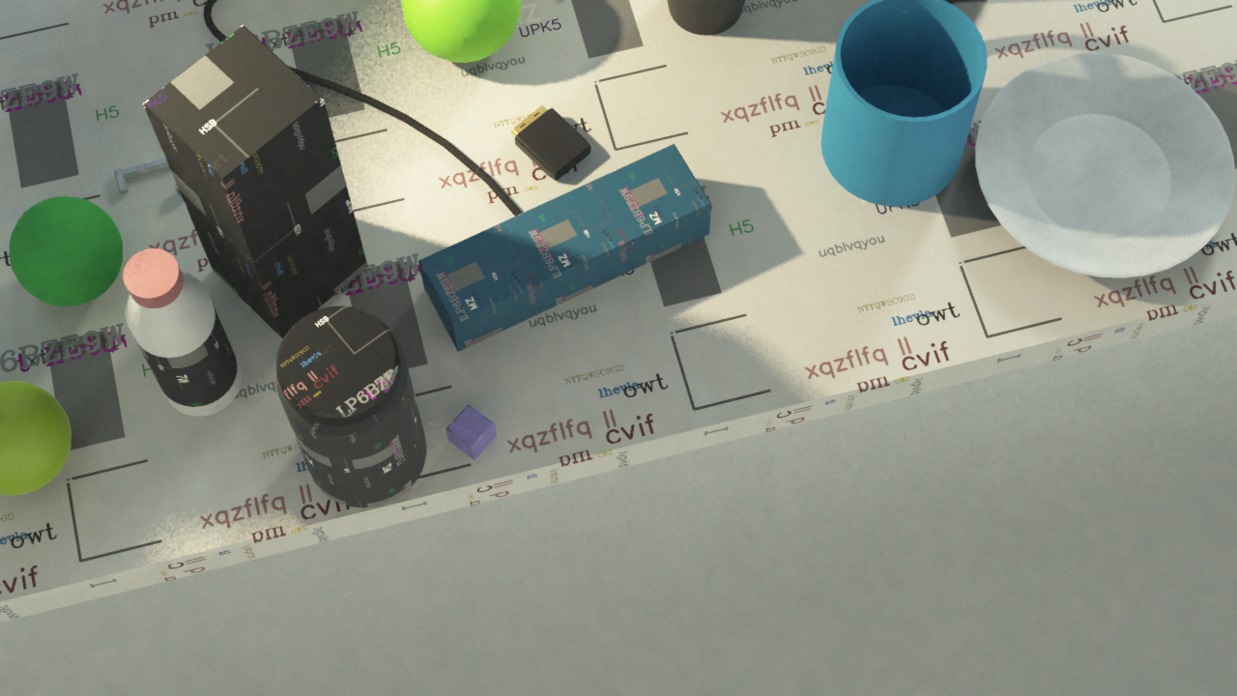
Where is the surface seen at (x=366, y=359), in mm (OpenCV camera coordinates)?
(-134, 6, 1093)

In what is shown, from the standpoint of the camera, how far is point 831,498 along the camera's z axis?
1.85 meters

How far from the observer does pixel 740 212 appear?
1285 millimetres

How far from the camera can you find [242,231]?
112.2 centimetres

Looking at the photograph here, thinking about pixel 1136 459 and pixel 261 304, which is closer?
pixel 261 304

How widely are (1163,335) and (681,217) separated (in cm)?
82.9

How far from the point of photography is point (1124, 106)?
1.31m

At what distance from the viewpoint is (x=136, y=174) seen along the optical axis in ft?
4.25

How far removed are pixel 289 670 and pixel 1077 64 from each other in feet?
2.90

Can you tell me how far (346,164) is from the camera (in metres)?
1.30

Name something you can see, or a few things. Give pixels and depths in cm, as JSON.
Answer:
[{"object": "ball", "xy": [66, 251], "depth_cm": 120.7}, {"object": "bottle", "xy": [180, 334], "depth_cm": 113.5}]

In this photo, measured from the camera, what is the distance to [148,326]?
112.9 centimetres

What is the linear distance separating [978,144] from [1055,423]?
0.66 meters

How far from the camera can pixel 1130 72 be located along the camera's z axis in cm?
130.4

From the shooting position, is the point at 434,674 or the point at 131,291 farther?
the point at 434,674

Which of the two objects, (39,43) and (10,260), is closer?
(10,260)

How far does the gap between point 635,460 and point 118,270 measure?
0.33m

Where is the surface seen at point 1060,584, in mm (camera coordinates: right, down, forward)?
(392, 209, 1818)
